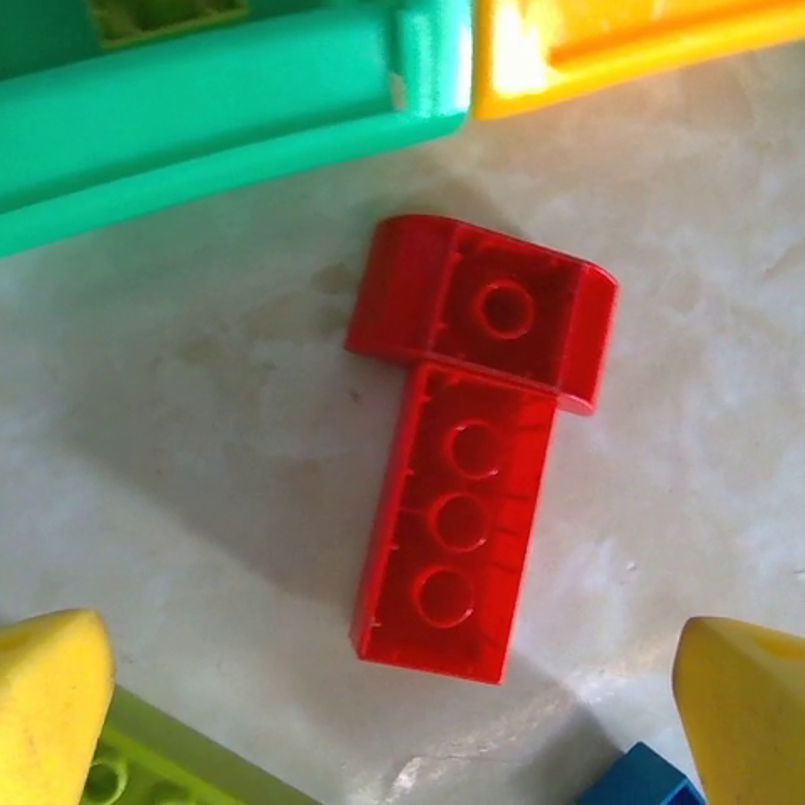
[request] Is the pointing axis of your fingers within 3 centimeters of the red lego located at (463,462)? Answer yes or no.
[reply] Yes.
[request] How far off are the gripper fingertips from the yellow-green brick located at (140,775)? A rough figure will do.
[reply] 7 centimeters.
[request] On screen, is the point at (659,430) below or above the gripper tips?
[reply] Above.
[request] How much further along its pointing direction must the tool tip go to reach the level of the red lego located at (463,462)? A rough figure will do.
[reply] 6 centimeters.
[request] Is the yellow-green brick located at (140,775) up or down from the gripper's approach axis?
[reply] Down.
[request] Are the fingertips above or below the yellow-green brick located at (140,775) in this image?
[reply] Above.
